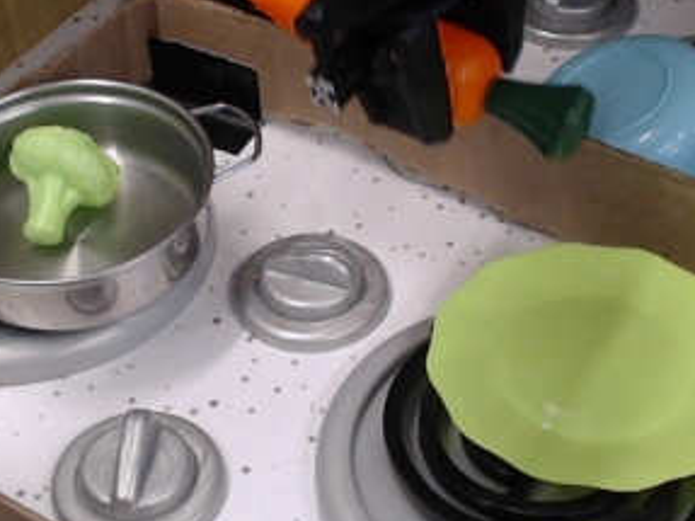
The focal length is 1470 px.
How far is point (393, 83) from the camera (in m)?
0.417
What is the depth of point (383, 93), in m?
0.440
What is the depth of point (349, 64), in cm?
40.2
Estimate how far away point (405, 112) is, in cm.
44.0
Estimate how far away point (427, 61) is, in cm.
41.5
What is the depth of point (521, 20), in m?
0.449
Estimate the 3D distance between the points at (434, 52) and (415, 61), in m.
0.009
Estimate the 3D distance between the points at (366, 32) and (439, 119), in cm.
4.0
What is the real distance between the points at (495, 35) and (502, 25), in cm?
0.6
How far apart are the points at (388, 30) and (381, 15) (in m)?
0.005
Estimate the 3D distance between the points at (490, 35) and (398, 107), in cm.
4.0
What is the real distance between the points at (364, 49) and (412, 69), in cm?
1.5
